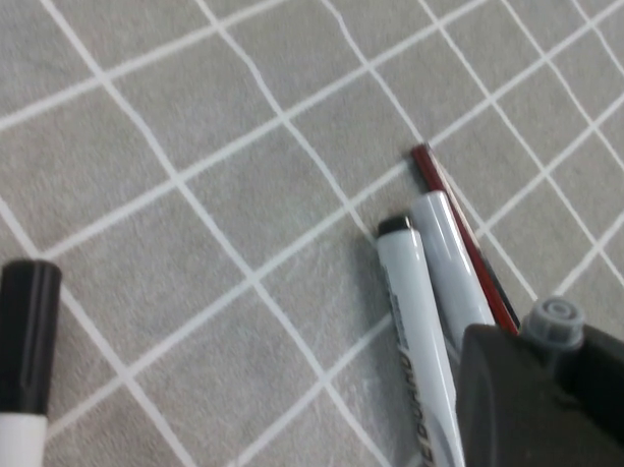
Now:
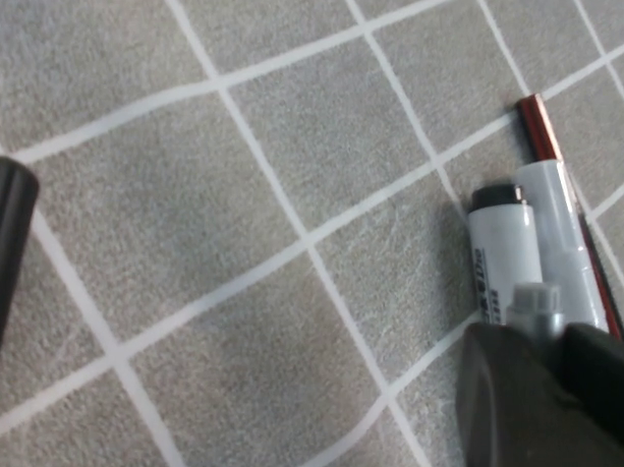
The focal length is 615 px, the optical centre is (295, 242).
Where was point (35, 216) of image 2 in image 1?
[62, 291]
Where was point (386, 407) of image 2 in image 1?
[323, 388]
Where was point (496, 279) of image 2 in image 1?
[395, 286]
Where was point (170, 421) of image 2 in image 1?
[166, 414]
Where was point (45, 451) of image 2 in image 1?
[87, 440]
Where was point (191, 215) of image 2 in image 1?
[167, 274]
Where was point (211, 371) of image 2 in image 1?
[190, 379]
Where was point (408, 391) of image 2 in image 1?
[340, 375]
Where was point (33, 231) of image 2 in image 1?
[62, 301]
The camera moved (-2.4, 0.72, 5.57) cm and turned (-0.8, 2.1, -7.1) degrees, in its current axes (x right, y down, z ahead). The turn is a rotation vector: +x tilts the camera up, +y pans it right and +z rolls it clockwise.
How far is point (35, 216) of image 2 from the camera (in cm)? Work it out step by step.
Same point in image 1: (62, 291)
Lens distortion: small
With the camera's turn undone = (62, 291) rotated by (0.8, -2.1, 7.1) degrees = (32, 252)
Parallax in y = 252 - 216 = 36 px
Pixels from centre = 252 - 242 = 10 px
Depth = (focal length * move down - pixels from centre * move ahead) / parallax = (615 * 0.72 - 10 * 5.57) / 36 = (442.8 - 55.7) / 36 = 387.1 / 36 = 10.8 cm
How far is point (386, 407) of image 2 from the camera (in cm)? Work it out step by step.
Same point in image 1: (323, 388)
Lens distortion: small
With the camera's turn undone = (323, 388) rotated by (0.8, -2.1, 7.1) degrees = (283, 380)
Parallax in x = 283 - 386 = -103 px
Pixels from centre = 283 - 295 = -12 px
Depth = (focal length * move right - pixels from centre * move ahead) / parallax = (615 * (-2.4) - (-12) * 5.57) / (-103) = (-1476 - (-66.84)) / (-103) = -1409.16 / (-103) = 13.7 cm
